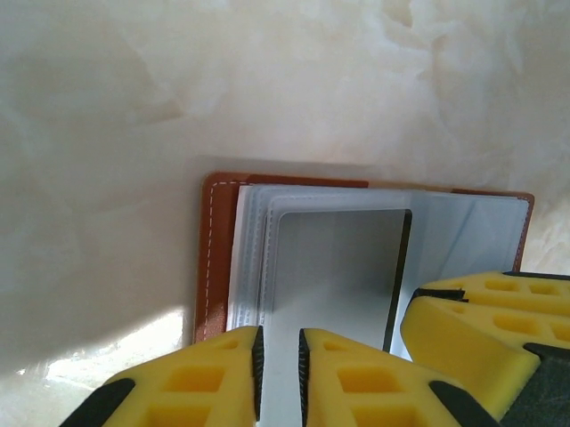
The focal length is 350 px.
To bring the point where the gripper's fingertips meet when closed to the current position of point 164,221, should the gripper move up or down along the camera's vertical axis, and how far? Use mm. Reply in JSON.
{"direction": "up", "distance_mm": 33}

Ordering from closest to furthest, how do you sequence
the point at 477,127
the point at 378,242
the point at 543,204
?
the point at 378,242, the point at 477,127, the point at 543,204

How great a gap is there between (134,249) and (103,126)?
3.3 centimetres

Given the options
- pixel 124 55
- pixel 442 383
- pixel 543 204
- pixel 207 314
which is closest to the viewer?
pixel 442 383

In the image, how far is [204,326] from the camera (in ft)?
0.344

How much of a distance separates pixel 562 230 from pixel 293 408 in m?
0.187

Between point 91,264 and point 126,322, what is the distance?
2.0 cm

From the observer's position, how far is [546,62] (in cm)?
16.0

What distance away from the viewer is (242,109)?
0.327ft

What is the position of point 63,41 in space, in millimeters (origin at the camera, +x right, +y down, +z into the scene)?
(-48, -39, 77)

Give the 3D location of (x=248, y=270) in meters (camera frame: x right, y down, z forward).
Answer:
(-0.009, 0.016, 0.104)

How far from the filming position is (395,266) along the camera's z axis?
0.131 metres

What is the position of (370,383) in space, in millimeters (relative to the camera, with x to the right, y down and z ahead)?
(19, 35, 72)

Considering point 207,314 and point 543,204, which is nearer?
point 207,314

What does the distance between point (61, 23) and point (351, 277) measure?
107 mm

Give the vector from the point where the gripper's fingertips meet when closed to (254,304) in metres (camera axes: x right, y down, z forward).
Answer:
(-0.008, -0.007, 0.014)

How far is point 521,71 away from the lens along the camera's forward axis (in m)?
0.153

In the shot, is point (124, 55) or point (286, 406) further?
point (286, 406)

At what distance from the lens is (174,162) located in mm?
94

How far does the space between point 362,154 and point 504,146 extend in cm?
8.4

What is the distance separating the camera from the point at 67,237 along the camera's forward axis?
8.6 centimetres

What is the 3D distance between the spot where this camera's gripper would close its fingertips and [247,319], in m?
0.018

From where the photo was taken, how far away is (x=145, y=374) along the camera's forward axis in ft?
0.216

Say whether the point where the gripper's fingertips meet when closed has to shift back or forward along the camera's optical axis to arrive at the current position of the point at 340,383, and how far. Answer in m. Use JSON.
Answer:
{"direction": "back", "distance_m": 0.030}

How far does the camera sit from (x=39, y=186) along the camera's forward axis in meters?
0.081

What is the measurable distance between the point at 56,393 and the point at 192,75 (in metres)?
0.093

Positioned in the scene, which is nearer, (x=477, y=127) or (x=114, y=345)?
(x=114, y=345)
